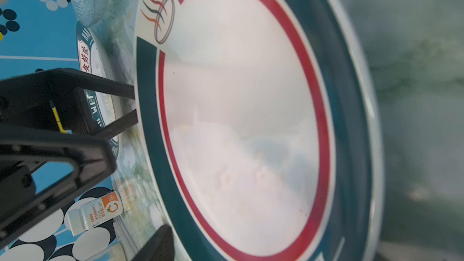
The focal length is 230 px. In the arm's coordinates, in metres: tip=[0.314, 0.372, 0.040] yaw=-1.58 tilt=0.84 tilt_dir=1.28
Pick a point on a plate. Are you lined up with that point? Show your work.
Plate: pixel (259, 125)
Going straight down, the gripper lands at: (281, 209)
Error right in the picture ~ -0.014 m
Error up in the picture ~ 0.037 m
Picture right, in the arm's axes = (cos(yaw), sin(yaw)) = (cos(-1.58), sin(-1.58)) = (-0.009, -1.000)
Picture up, in the arm's axes = (-sin(yaw), cos(yaw)) = (1.000, -0.009)
Move = error right * picture right + error up * picture up = -0.014 * (-0.009, -1.000) + 0.037 * (1.000, -0.009) = (0.037, 0.014) m
New position = tip + move = (0.314, 0.372) + (0.037, 0.014) = (0.351, 0.386) m
Distance to move = sqrt(0.037**2 + 0.014**2) = 0.040 m
Lined up (within 0.02 m)? 0.040 >= 0.02, so no
